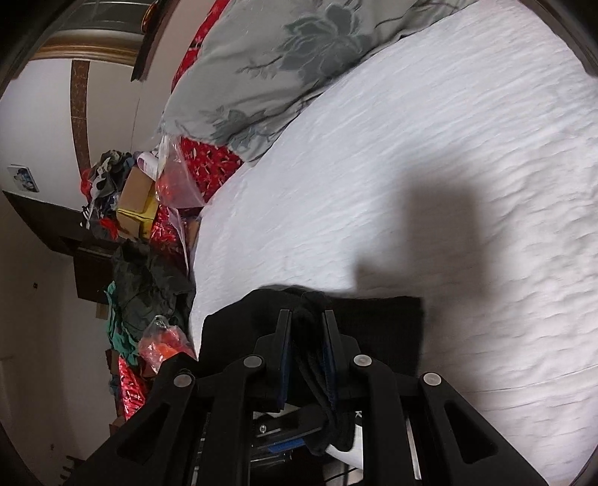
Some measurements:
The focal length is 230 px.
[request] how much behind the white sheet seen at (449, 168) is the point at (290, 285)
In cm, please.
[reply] about 13.8 centimetres
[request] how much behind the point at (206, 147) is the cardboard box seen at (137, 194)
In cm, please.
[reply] about 27.0 centimetres
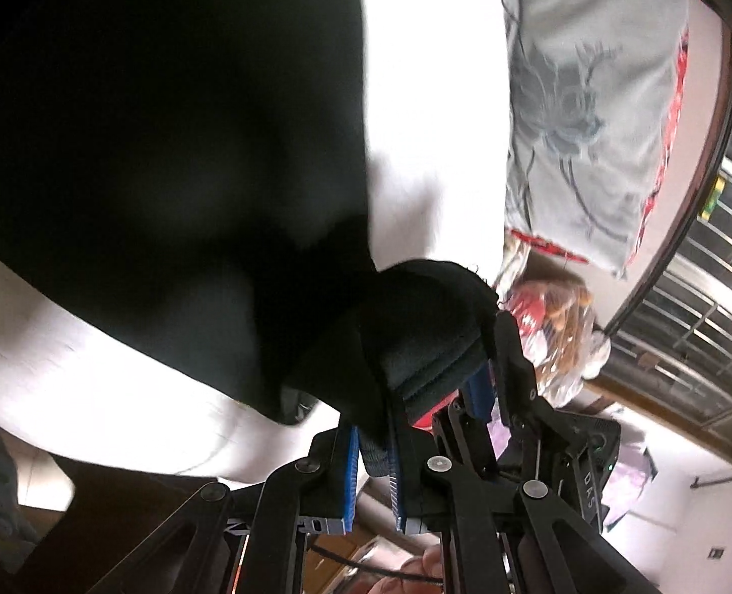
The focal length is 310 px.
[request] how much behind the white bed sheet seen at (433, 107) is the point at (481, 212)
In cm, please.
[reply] about 8.8 centimetres
